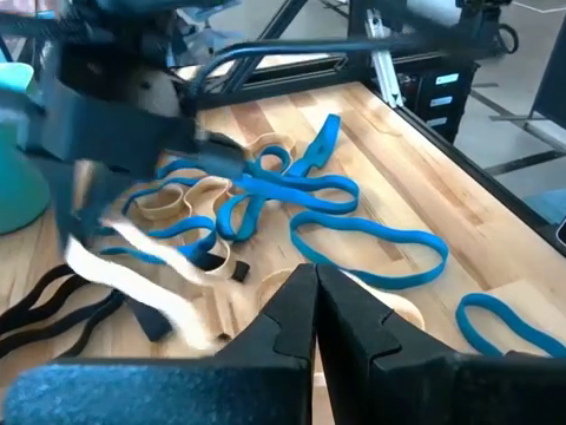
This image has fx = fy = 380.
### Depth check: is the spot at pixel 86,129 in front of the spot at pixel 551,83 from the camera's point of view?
yep

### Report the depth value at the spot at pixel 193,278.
33.2 cm

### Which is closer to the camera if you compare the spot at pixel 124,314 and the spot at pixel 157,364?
the spot at pixel 157,364

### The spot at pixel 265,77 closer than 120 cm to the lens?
yep

